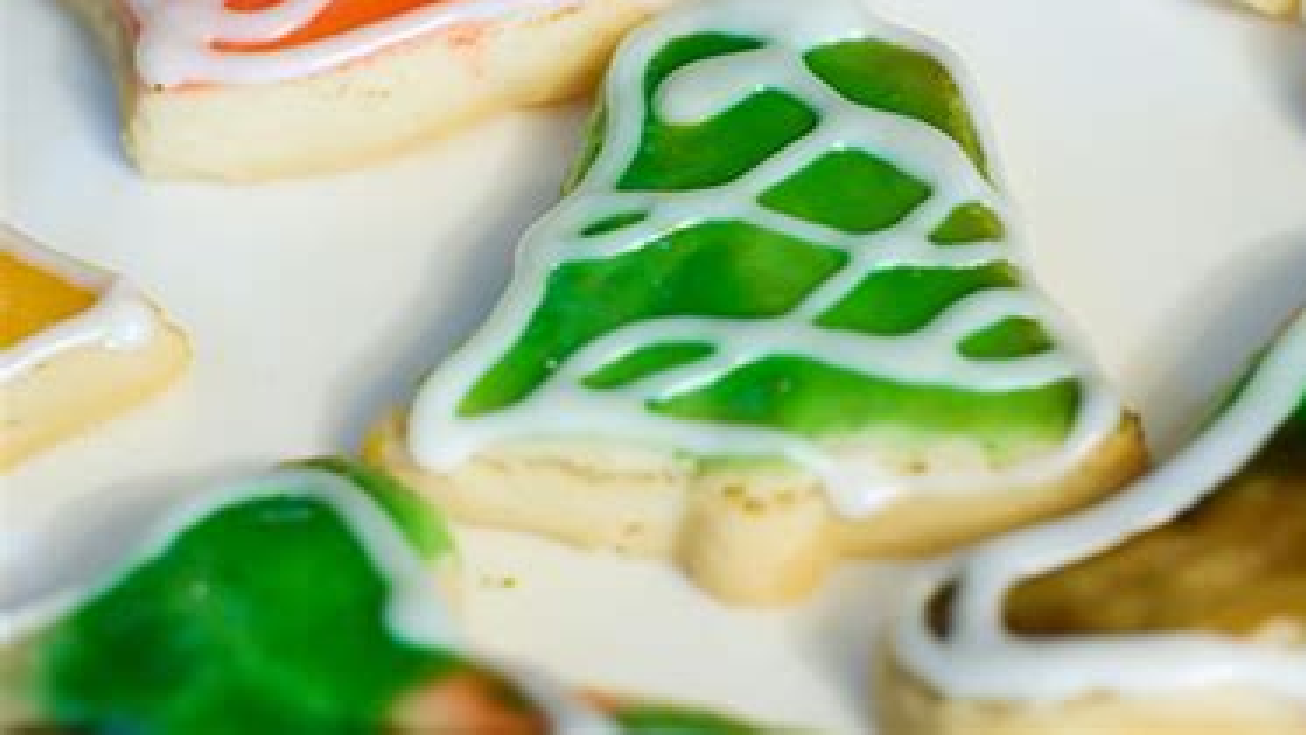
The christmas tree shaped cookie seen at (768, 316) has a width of 2.3 inches.
